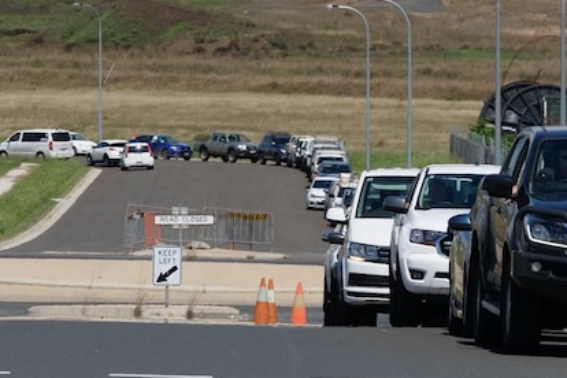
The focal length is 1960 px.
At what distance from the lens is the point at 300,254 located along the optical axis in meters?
52.8

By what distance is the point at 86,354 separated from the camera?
17202 mm

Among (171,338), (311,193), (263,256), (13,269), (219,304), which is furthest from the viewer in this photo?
(311,193)

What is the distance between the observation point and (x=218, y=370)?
15.7m

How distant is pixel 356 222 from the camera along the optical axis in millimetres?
26624

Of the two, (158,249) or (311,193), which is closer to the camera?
(158,249)

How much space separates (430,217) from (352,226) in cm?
279

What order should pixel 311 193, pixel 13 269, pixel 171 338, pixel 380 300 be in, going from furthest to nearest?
pixel 311 193 → pixel 13 269 → pixel 380 300 → pixel 171 338

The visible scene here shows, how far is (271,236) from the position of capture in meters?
54.4

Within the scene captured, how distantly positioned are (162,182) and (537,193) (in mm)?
57231

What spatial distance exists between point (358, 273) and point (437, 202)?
200 cm

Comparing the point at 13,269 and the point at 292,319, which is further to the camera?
the point at 13,269

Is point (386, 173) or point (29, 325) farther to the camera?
point (386, 173)

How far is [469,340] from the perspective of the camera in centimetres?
2100

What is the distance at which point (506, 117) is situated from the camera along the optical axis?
6760 cm

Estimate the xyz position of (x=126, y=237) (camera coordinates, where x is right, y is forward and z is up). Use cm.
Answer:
(-429, 5377, -133)

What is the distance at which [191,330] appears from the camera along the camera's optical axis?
70.0ft

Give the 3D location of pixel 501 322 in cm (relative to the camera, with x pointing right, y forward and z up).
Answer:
(212, 1895, -130)

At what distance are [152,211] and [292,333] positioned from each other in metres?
36.6

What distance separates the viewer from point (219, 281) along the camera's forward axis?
4100 centimetres

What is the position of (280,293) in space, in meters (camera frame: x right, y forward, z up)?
(-0.07, 38.51, -2.06)

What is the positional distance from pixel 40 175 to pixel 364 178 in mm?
50219

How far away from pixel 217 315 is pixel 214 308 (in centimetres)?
75
